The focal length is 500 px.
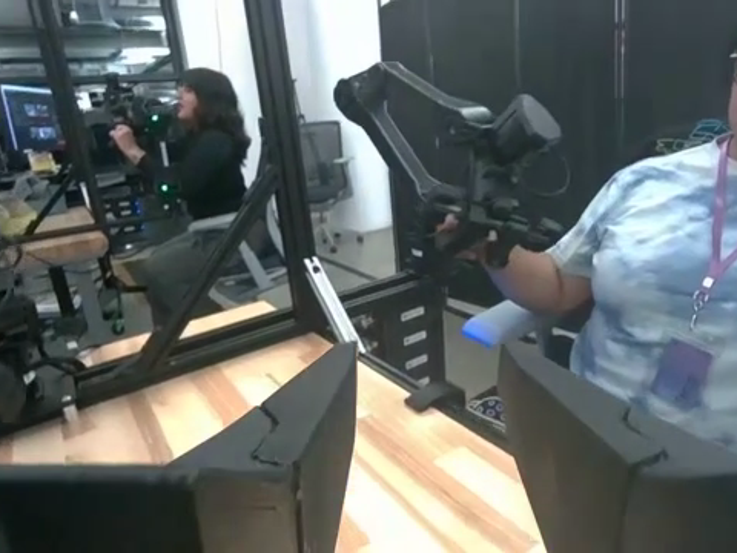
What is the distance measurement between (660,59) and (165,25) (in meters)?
3.69

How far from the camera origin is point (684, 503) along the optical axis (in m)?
0.05

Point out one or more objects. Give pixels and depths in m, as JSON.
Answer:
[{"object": "person", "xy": [722, 277], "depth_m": 0.509}]

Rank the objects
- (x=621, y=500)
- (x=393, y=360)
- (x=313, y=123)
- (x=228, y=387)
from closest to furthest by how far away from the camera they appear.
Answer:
1. (x=621, y=500)
2. (x=228, y=387)
3. (x=393, y=360)
4. (x=313, y=123)

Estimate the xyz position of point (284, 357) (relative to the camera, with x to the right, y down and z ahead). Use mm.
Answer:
(-107, 104, 644)

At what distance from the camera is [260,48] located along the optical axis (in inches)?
23.38

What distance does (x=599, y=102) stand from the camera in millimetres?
1871

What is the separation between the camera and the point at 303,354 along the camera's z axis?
2.126ft

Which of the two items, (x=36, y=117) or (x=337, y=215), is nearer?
(x=36, y=117)

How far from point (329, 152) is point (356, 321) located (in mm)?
3503

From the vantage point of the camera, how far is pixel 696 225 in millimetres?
537

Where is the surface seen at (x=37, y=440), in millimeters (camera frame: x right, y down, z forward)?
(-341, 168, 517)

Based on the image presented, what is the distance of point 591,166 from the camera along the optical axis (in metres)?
1.97

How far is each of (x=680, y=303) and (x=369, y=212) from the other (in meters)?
3.61

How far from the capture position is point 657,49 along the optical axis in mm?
1656

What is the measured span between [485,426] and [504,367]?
15.00 inches

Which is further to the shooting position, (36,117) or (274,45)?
(36,117)

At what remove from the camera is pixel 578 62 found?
1892 millimetres
